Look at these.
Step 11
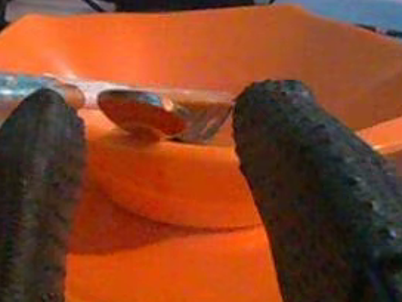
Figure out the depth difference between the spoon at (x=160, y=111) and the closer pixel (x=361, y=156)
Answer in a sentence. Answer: The spoon at (x=160, y=111) sits deeper in the scene than pixel (x=361, y=156), by 8.3 centimeters.
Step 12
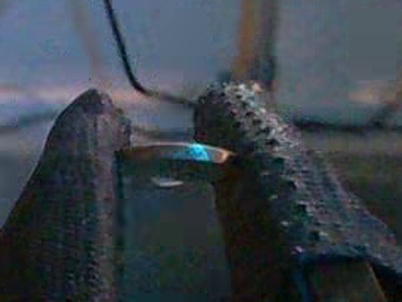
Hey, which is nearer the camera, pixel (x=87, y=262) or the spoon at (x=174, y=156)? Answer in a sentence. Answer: Of pixel (x=87, y=262) and the spoon at (x=174, y=156), the one in front from the camera's view is pixel (x=87, y=262).
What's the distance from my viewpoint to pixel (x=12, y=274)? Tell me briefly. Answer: The camera is separated from pixel (x=12, y=274) by 6.3 centimeters.
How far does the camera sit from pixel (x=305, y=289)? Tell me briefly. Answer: The camera sees pixel (x=305, y=289) at a depth of 6.5 centimeters.
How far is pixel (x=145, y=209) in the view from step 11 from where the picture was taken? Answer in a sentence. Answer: Pixel (x=145, y=209) in the view from step 11 is at a depth of 22.7 centimeters.
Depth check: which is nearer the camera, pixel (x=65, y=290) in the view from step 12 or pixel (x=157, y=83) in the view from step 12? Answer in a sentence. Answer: Comparing pixel (x=65, y=290) in the view from step 12 and pixel (x=157, y=83) in the view from step 12, the smaller distance from the camera belongs to pixel (x=65, y=290) in the view from step 12.
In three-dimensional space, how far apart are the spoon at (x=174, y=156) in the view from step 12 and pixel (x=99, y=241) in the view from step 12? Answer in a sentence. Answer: The distance from the spoon at (x=174, y=156) in the view from step 12 to pixel (x=99, y=241) in the view from step 12 is 2.3 centimeters.
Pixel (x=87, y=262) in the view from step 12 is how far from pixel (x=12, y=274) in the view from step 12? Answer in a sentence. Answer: As the crow flies, pixel (x=12, y=274) in the view from step 12 to pixel (x=87, y=262) in the view from step 12 is 0.8 centimeters.
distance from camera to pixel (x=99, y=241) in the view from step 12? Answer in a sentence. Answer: Pixel (x=99, y=241) in the view from step 12 is at a depth of 6.6 centimeters.
